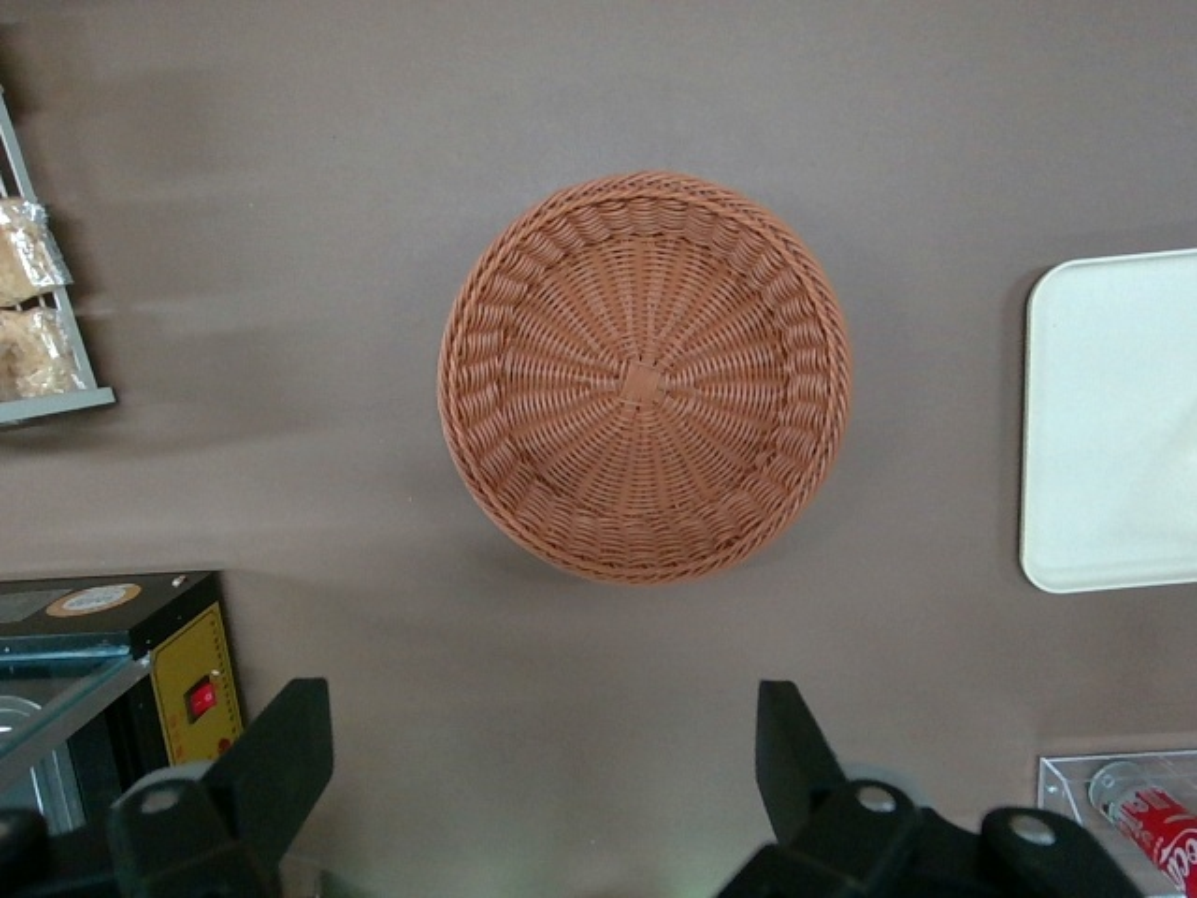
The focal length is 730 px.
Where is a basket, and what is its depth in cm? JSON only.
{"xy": [646, 373], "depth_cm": 55.4}
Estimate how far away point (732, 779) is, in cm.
64.2
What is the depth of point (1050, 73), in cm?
51.7
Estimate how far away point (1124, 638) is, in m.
0.607
